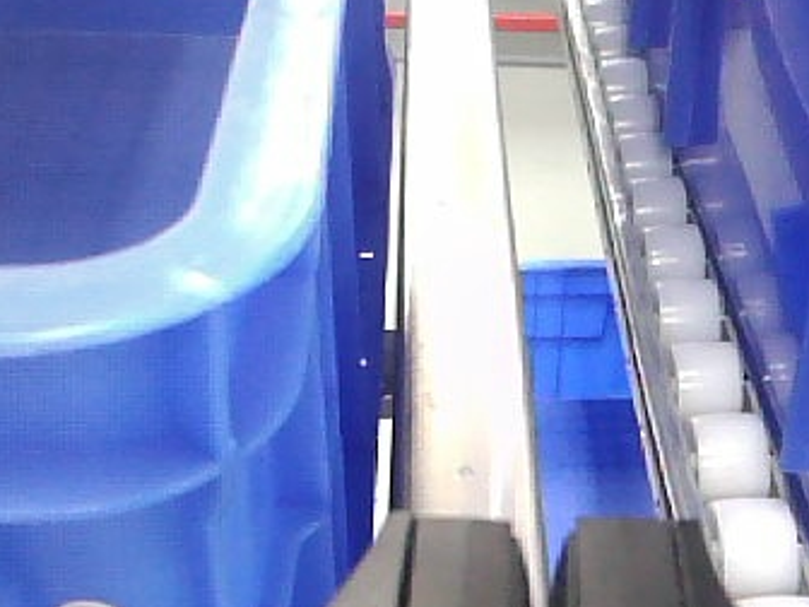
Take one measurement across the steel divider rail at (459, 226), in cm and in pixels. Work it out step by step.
Real size ≈ 3.6 cm
Opposite edges: (403, 231), (511, 222)
Size in the image = √((511 − 403)² + (231 − 222)²) = 108 px
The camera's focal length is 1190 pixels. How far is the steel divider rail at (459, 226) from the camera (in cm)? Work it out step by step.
Distance = focal length × real size ÷ size in the image = 1190 × 3.6 ÷ 108 = 39.7 cm
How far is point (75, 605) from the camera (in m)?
0.17
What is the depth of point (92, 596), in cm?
16.6
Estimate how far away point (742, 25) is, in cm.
37.0
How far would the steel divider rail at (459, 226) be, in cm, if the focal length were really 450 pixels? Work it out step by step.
Distance = focal length × real size ÷ size in the image = 450 × 3.6 ÷ 108 = 15.0 cm
